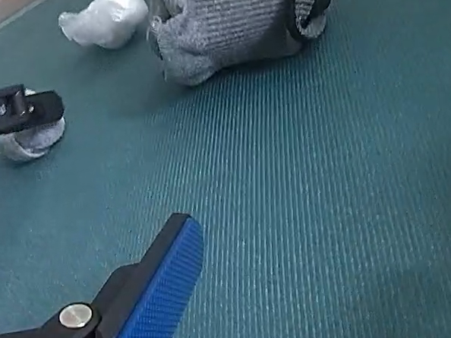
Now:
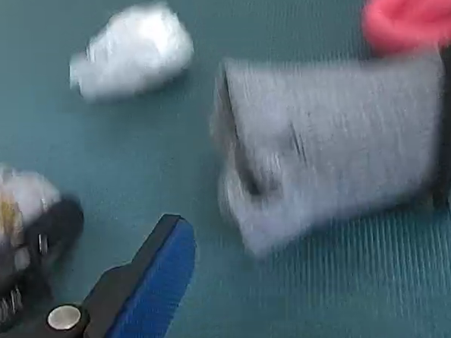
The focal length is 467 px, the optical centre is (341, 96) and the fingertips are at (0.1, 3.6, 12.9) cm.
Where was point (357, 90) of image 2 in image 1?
out of view
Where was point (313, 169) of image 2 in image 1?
[204, 2]
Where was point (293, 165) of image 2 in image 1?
out of view
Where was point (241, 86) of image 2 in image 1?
out of view
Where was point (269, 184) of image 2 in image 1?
[176, 10]
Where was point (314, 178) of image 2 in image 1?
[206, 8]
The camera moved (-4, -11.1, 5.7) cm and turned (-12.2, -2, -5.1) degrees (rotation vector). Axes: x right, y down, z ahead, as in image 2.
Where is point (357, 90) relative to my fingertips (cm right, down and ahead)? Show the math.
Match in image 1: out of view, so can't triangulate
Depth by eye ~ 14.1 cm
Right of the camera = (x - centre x) * depth / focal length = (357 - 341) * 14.1 / 467 = 0.5 cm
Down from the camera = (y - centre y) * depth / focal length = (90 - 96) * 14.1 / 467 = -0.2 cm
Offset = (right, down, depth) - fingertips = (0.5, -0.2, 14.1) - (0.1, 3.6, 12.9) = (0.4, -3.8, 1.2) cm
Would the fingertips close on that exact spot? no
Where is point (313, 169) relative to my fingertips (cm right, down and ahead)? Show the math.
Match in image 1: (204, 2)
Lens distortion: small
With the camera's turn undone = (204, 2) rotated by (12.2, 2, 5.1) degrees = (226, -118)
Shift in y = -118 - 169 = -287 px
Pixels from centre = -118 - 96 = -214 px
Depth = (focal length * move down - pixels from centre * move ahead) / shift = (467 * (-11.1) - (-214) * 5.7) / (-287) = (-5183.7 - (-1219.8)) / (-287) = -3963.9 / (-287) = 13.8 cm
Right of the camera = (x - centre x) * depth / focal length = (313 - 341) * 13.8 / 467 = -0.8 cm
Down from the camera = (y - centre y) * depth / focal length = (169 - 96) * 13.8 / 467 = 2.2 cm
Offset = (right, down, depth) - fingertips = (-0.8, 2.2, 13.8) - (0.1, 3.6, 12.9) = (-0.9, -1.4, 0.9) cm
Would the fingertips close on that exact spot? maybe
